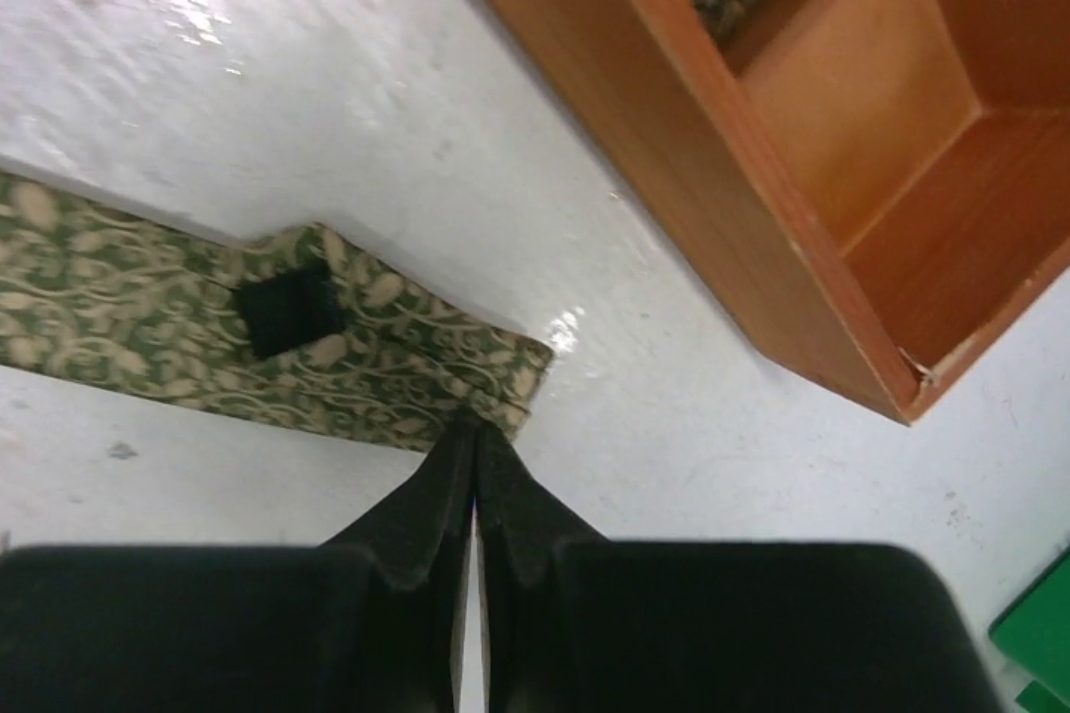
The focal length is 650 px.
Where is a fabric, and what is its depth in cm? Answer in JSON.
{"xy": [20, 278], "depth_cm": 11.7}
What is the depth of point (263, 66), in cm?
11.9
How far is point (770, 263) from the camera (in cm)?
12.6
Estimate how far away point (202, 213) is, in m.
0.12
